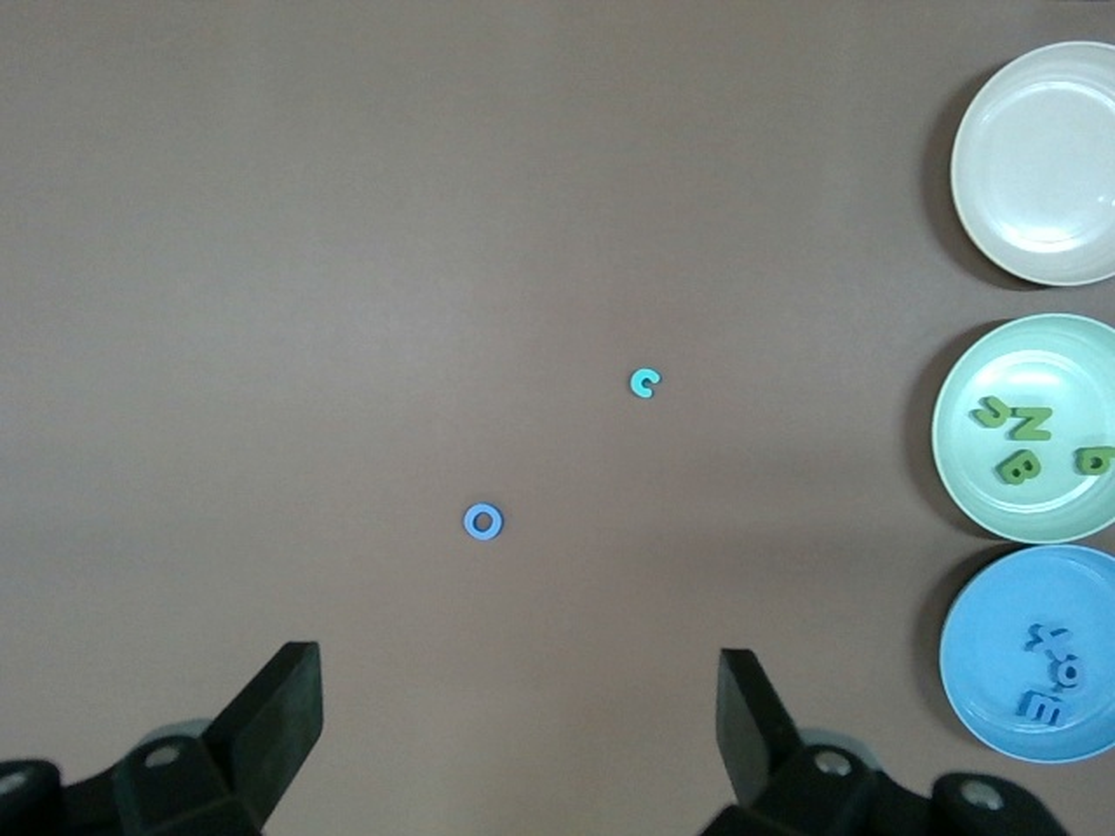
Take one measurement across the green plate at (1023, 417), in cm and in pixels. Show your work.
Physical size: about 19.3 cm
Opposite edges: (1023, 319), (1023, 540)
Size in the image = 540 - 319 = 221 px
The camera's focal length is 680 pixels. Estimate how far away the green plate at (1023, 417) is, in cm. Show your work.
Distance = focal length * physical size / size in the image = 680 * 19.3 / 221 = 59.4 cm
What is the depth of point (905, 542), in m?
0.608
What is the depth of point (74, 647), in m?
0.626
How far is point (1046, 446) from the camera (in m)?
0.594
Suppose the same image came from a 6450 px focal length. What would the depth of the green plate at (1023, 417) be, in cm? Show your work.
Distance = focal length * physical size / size in the image = 6450 * 19.3 / 221 = 563.3 cm
